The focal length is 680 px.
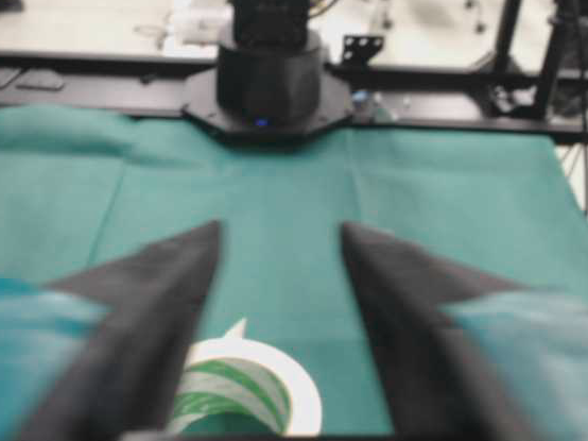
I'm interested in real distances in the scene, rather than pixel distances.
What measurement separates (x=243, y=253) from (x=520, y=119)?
472 mm

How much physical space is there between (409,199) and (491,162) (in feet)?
0.456

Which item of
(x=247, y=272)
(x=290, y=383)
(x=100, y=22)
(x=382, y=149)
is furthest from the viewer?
(x=100, y=22)

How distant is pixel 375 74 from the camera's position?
980mm

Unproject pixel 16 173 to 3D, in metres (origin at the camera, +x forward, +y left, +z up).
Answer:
(0.719, 0.301, 0.051)

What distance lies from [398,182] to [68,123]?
38.8 cm

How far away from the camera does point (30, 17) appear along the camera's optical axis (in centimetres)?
317.9

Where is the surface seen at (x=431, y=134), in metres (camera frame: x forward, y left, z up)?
(0.838, -0.169, 0.106)

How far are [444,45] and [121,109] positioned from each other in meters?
2.563

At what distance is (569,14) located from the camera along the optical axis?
81.5 cm

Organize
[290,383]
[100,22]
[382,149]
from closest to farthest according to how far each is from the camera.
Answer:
[290,383] → [382,149] → [100,22]

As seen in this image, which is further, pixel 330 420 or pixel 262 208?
pixel 262 208

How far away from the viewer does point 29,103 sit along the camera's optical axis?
2.853 feet

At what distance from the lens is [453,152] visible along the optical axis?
810 mm

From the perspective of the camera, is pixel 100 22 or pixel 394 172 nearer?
pixel 394 172

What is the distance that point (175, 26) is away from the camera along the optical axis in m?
2.985

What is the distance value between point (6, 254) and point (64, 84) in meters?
0.396

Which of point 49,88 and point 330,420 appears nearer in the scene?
point 330,420

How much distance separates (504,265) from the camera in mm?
638

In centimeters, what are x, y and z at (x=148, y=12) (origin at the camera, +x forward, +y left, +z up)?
(333.8, 73.2, 104.5)

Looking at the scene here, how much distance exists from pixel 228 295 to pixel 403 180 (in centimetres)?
28.0

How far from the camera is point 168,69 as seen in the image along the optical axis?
3.164 ft

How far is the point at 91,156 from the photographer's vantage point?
2.483ft
